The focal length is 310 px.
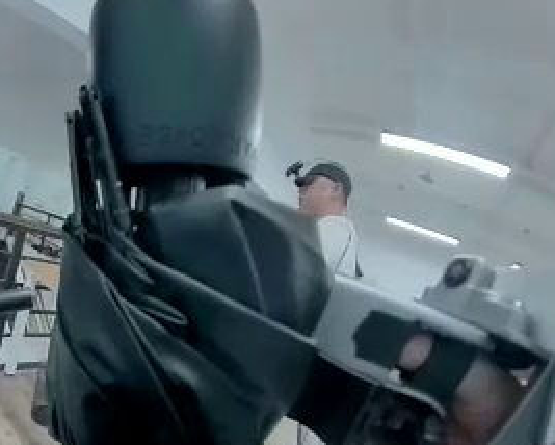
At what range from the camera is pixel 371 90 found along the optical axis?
377.4 centimetres

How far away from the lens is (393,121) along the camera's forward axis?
4127mm

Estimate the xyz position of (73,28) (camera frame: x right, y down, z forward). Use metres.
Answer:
(-1.044, -1.229, 1.525)

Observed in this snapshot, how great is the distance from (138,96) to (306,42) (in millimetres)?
3643

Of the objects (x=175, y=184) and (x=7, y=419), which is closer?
(x=175, y=184)

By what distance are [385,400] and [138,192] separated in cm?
14.9

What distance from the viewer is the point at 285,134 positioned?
4442 millimetres

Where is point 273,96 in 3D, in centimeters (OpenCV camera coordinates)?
(0.4, -152.5, 398.9)

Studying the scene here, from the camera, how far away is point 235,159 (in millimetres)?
98

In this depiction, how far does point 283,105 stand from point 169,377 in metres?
4.343

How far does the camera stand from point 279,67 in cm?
358.3

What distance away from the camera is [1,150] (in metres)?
4.865

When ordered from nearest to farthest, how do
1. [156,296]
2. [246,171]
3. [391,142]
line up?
[156,296] < [246,171] < [391,142]

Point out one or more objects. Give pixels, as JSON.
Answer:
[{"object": "folded black umbrella", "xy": [177, 319]}]

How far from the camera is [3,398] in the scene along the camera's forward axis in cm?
104.3

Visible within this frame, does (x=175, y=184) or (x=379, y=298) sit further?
(x=379, y=298)

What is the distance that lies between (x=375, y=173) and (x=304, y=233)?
529.5cm

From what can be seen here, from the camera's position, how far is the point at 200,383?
0.070 meters
